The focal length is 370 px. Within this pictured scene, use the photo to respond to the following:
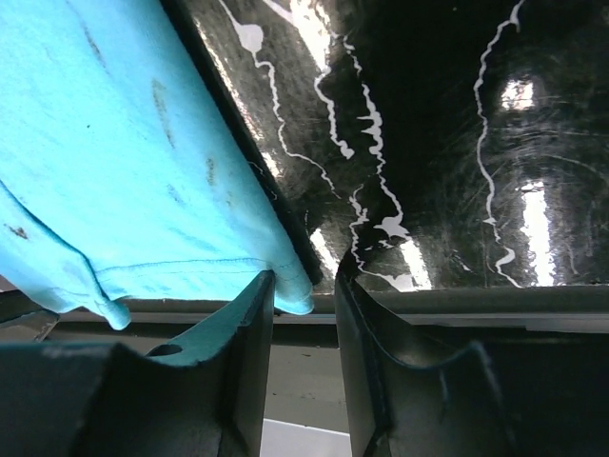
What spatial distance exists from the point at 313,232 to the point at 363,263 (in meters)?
0.02

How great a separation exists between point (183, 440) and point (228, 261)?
105mm

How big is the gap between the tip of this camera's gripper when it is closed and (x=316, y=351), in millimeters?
69

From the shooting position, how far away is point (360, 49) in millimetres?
86

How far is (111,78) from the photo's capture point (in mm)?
109

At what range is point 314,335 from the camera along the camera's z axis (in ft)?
0.66

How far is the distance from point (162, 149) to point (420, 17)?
3.41 inches

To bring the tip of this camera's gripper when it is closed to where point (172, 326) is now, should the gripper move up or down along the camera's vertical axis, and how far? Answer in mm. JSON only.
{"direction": "down", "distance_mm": 45}

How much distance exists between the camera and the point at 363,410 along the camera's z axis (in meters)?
0.08

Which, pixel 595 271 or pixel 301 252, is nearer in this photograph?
pixel 595 271

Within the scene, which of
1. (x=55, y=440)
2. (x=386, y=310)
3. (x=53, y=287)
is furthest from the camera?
(x=53, y=287)

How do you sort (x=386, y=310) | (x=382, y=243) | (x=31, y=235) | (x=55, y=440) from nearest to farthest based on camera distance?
(x=55, y=440)
(x=386, y=310)
(x=382, y=243)
(x=31, y=235)

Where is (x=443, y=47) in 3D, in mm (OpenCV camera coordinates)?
(29, -40, 80)

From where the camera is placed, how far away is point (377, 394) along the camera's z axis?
0.206ft

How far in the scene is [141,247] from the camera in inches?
6.77

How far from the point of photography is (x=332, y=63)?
90 mm

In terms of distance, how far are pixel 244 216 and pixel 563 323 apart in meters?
0.12

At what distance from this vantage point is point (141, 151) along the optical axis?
0.13 m

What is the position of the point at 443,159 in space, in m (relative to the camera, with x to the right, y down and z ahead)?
(0.036, -0.019, 0.099)

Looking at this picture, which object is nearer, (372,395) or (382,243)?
(372,395)

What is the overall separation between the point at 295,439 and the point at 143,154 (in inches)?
11.89

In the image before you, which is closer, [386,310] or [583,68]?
[583,68]

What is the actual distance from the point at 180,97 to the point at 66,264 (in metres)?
0.15

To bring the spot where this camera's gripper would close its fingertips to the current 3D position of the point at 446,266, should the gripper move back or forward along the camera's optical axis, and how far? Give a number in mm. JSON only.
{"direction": "back", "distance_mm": 22}

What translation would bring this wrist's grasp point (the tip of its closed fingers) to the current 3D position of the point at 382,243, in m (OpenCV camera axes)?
(0.027, -0.016, -0.021)

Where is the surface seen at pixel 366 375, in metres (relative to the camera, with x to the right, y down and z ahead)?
(0.012, 0.028, 0.073)

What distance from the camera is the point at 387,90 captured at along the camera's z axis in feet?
0.30
